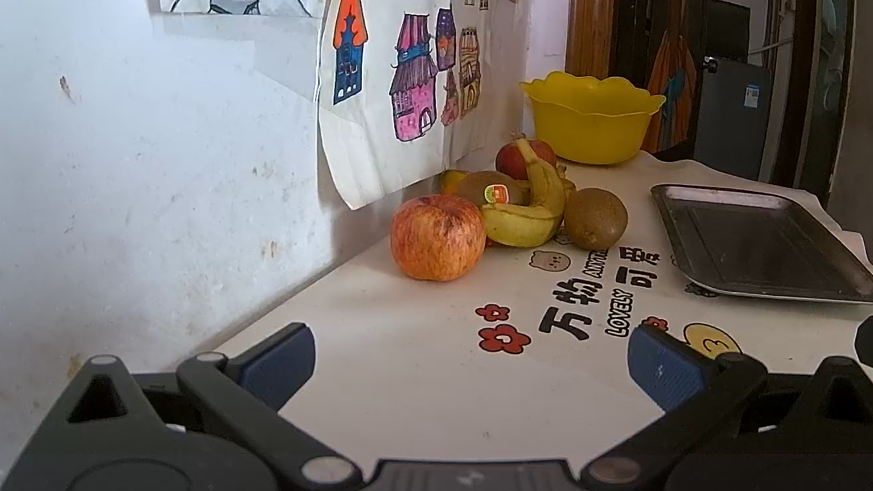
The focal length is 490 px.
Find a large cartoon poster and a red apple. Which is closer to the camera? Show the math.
Large cartoon poster: at (406, 101), depth ≈ 41.8 cm
Red apple: at (435, 232), depth ≈ 32.2 cm
Comparison: 32.2 < 41.8
Closer to the camera: red apple
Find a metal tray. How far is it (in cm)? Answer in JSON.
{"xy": [736, 241], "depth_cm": 45.9}
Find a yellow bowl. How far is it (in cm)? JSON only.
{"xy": [593, 121], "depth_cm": 65.1}
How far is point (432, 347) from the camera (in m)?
0.27
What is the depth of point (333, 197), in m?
0.34
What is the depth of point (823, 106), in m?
2.06
